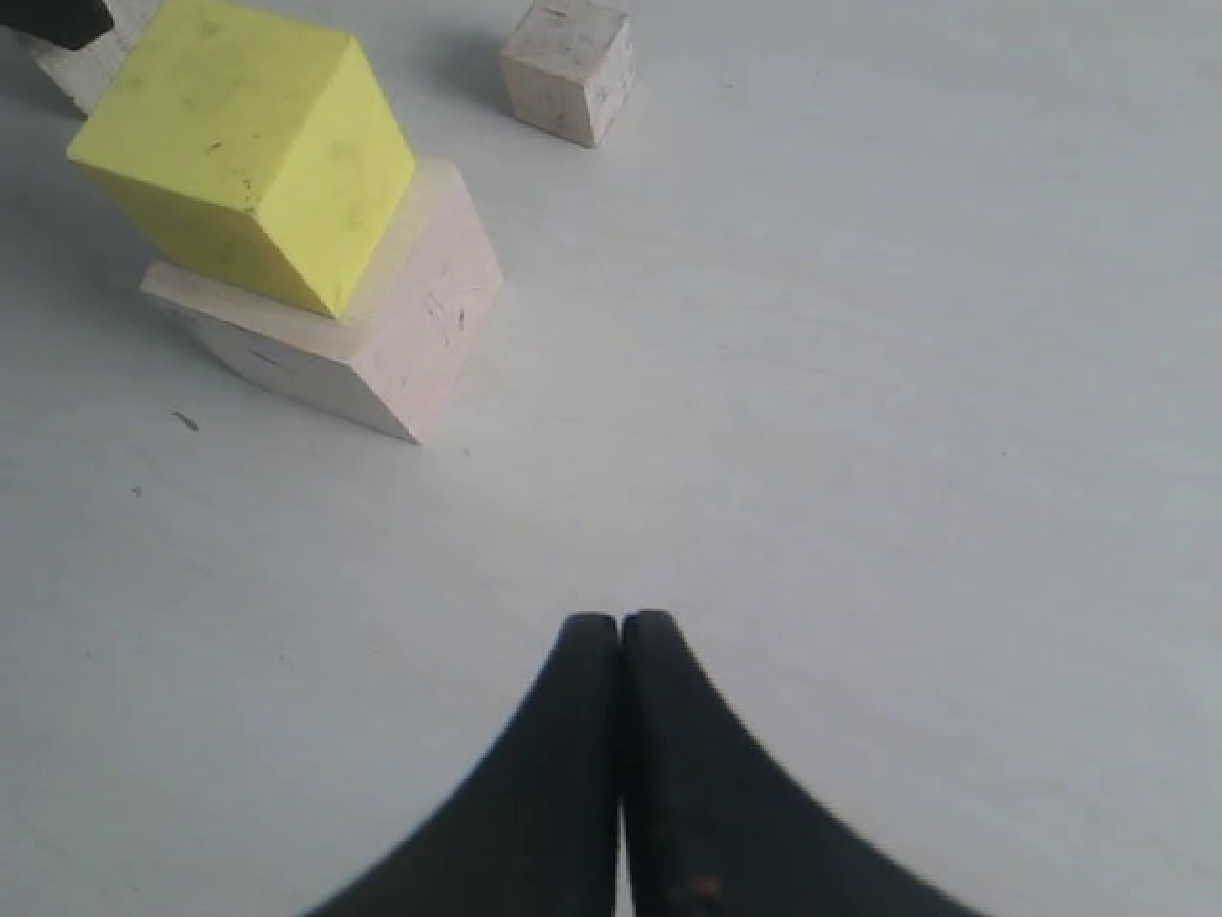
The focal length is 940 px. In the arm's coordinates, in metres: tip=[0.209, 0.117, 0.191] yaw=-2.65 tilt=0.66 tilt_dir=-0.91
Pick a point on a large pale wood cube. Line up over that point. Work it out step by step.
Large pale wood cube: pixel (379, 367)
Going straight down, the gripper lands at: (677, 699)
Error right in the picture ≈ -0.096 m
Error up in the picture ≈ 0.104 m
Picture right, in the arm's axes = (cos(yaw), sin(yaw)) = (cos(-2.65), sin(-2.65)) = (-0.882, -0.472)
Picture up, in the arm's axes = (-sin(yaw), cos(yaw)) = (0.472, -0.882)
Move = error right × picture right + error up × picture up = -0.096 × (-0.882, -0.472) + 0.104 × (0.472, -0.882) = (0.134, -0.046) m
Target = tip + move = (0.209, 0.117) + (0.134, -0.046) = (0.343, 0.071) m
Length of the move = √(0.134² + (-0.046)²) = 0.142 m
Lined up before moving (within 0.02 m)? 0.142 ≥ 0.02, so no
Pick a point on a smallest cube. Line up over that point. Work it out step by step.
Smallest cube: pixel (566, 58)
Going straight down, the gripper lands at: (677, 699)
Error right in the picture ≈ -0.043 m
Error up in the picture ≈ 0.244 m
Picture right, in the arm's axes = (cos(yaw), sin(yaw)) = (cos(-2.65), sin(-2.65)) = (-0.882, -0.472)
Picture up, in the arm's axes = (-sin(yaw), cos(yaw)) = (0.472, -0.882)
Move = error right × picture right + error up × picture up = -0.043 × (-0.882, -0.472) + 0.244 × (0.472, -0.882) = (0.153, -0.195) m
Target = tip + move = (0.209, 0.117) + (0.153, -0.195) = (0.362, -0.078) m
Length of the move = √(0.153² + (-0.195)²) = 0.248 m
Lined up before moving (within 0.02 m)? 0.248 ≥ 0.02, so no
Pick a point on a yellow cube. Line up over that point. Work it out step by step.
Yellow cube: pixel (243, 134)
Going straight down, the gripper lands at: (677, 699)
Error right in the picture ≈ -0.109 m
Error up in the picture ≈ 0.140 m
Picture right, in the arm's axes = (cos(yaw), sin(yaw)) = (cos(-2.65), sin(-2.65)) = (-0.882, -0.472)
Picture up, in the arm's axes = (-sin(yaw), cos(yaw)) = (0.472, -0.882)
Move = error right × picture right + error up × picture up = -0.109 × (-0.882, -0.472) + 0.140 × (0.472, -0.882) = (0.162, -0.072) m
Target = tip + move = (0.209, 0.117) + (0.162, -0.072) = (0.371, 0.045) m
Length of the move = √(0.162² + (-0.072)²) = 0.177 m
Lined up before moving (within 0.02 m)? 0.177 ≥ 0.02, so no
